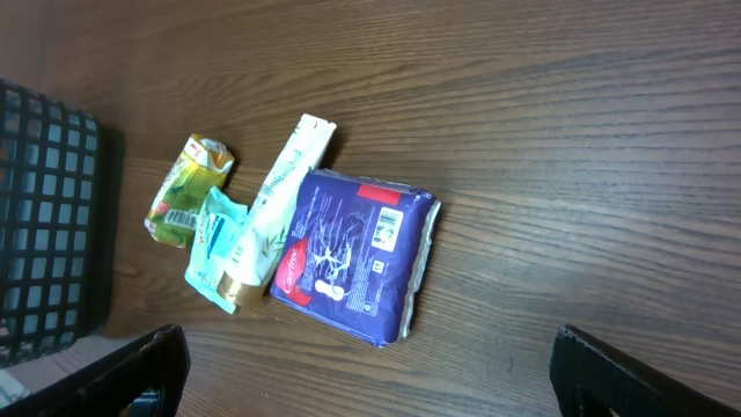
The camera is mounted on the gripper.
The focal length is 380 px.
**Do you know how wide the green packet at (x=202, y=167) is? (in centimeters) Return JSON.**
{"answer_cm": 4.8}

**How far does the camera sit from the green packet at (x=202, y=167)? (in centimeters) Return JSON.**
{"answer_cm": 43.2}

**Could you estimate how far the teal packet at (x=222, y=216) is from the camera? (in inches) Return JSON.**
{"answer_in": 16.8}

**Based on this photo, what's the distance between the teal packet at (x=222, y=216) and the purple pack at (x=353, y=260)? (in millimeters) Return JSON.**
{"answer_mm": 198}

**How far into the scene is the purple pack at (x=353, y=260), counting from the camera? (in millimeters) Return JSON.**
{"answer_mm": 307}

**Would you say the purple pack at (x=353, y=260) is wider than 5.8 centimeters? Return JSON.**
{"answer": true}

